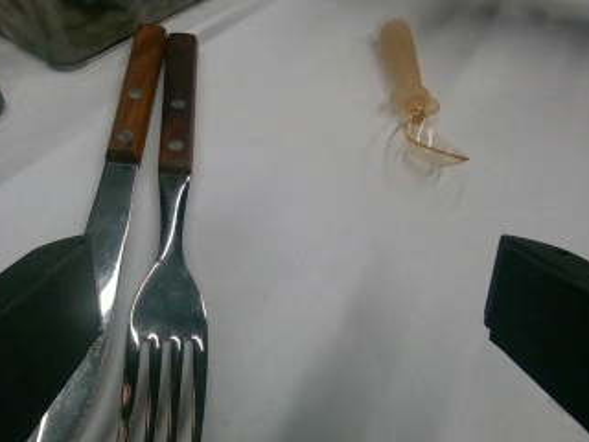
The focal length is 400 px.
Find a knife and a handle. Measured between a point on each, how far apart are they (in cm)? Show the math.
Knife: pixel (107, 221), depth ≈ 14.2 cm
Handle: pixel (146, 59), depth ≈ 19.1 cm
Offset across the image ≈ 7.8 cm
Depth offset = 19.1 - 14.2 = 4.9 cm
Total distance = √(offset across the image² + depth offset²) = √(7.8² + 4.9²) = 9.2 cm
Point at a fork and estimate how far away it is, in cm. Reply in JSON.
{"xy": [168, 321], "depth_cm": 12.5}
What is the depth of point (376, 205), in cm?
17.1
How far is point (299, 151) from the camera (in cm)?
18.4
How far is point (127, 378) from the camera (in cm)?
11.5
